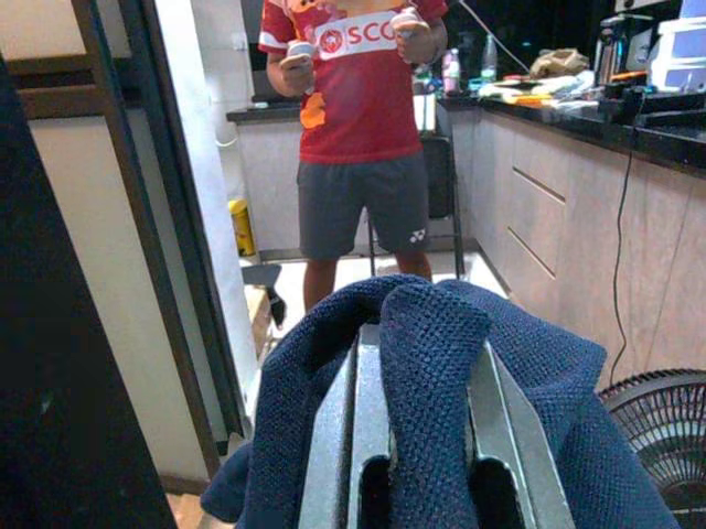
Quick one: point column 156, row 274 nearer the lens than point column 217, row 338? Yes
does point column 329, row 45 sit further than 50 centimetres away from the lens Yes
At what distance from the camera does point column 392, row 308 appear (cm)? 8.2 centimetres
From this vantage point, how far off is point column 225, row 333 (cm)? 113.4 centimetres
